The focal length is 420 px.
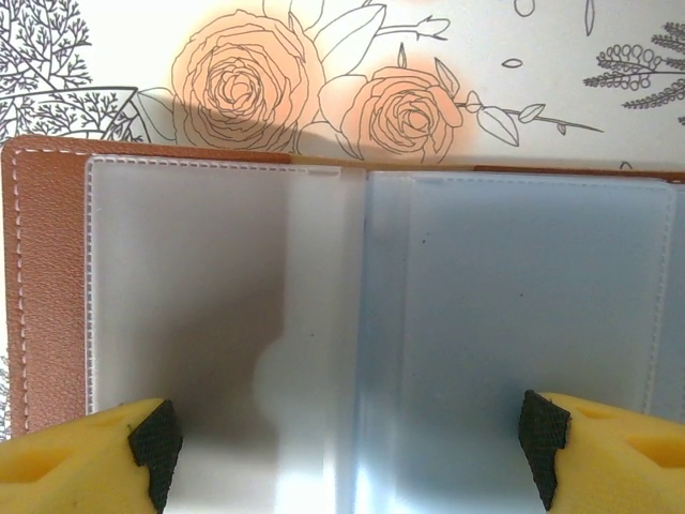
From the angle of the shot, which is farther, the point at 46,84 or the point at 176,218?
the point at 46,84

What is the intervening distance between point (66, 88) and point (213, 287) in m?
0.073

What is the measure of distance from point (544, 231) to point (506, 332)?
0.023 m

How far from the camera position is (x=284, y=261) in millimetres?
91

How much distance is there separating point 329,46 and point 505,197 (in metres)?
0.056

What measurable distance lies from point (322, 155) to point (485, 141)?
3.9cm

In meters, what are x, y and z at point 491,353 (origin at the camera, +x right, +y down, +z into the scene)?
(0.033, 0.022, 0.093)

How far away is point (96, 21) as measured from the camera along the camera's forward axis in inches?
4.30

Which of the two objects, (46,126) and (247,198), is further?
(46,126)

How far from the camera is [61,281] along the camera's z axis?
95 mm

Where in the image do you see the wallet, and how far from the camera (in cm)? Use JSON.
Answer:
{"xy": [43, 278], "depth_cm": 9.5}

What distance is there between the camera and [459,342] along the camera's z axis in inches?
3.66

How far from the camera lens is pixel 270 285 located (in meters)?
0.091

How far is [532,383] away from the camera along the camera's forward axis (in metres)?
0.094

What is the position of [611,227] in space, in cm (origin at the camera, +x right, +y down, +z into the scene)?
(5.7, -0.6, 8.9)

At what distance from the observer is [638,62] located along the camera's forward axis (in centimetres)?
9.3

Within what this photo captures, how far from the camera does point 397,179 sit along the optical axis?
91 mm
